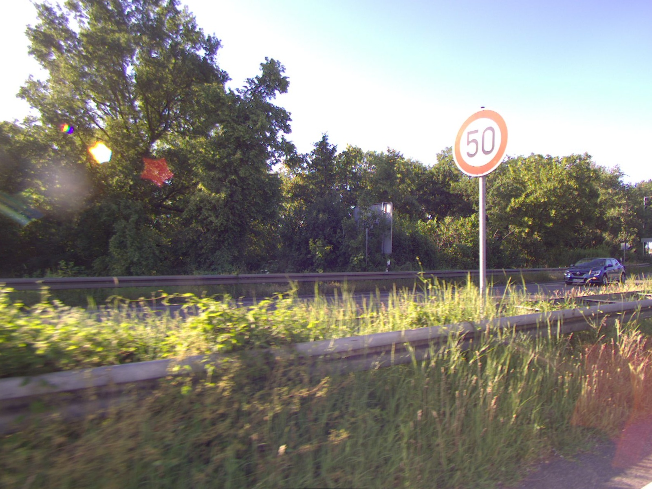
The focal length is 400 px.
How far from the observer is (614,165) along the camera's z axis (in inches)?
1660

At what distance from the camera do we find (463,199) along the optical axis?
53001 mm

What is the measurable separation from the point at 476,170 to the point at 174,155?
69.4 feet

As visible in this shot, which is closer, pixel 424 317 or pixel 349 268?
pixel 424 317

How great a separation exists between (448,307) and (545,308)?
4.02 feet

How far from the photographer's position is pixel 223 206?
791 inches

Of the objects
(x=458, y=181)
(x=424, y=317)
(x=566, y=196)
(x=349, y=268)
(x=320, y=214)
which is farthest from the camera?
(x=458, y=181)

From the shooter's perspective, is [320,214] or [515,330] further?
[320,214]

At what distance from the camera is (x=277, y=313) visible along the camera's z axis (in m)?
9.31

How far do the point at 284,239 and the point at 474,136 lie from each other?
14667 millimetres

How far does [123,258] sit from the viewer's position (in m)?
19.0

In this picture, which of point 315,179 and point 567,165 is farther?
point 315,179

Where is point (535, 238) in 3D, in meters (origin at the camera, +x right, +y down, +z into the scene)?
(14.95, -0.42, 28.65)

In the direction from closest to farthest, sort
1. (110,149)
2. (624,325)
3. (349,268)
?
(624,325) < (349,268) < (110,149)

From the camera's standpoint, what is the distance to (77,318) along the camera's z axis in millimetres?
8903

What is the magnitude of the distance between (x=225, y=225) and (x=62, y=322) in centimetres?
1248

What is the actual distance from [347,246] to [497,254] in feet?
51.1

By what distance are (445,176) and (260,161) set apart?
46736 millimetres

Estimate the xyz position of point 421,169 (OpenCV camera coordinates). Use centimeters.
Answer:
(1469, -1114, 6183)

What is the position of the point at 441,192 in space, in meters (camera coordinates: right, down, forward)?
(16.29, -7.04, 56.62)

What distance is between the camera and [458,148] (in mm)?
4884

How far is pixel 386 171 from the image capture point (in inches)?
1740

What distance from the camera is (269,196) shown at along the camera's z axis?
71.9 feet
